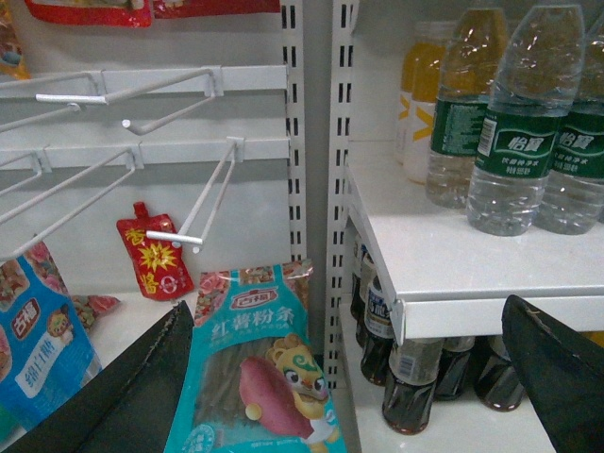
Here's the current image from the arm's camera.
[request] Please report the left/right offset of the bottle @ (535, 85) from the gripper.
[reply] right by 17.7 centimetres
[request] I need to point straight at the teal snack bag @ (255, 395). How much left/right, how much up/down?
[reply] left by 7.1 centimetres, then down by 31.5 centimetres
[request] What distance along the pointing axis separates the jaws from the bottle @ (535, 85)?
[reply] ~24.9 centimetres
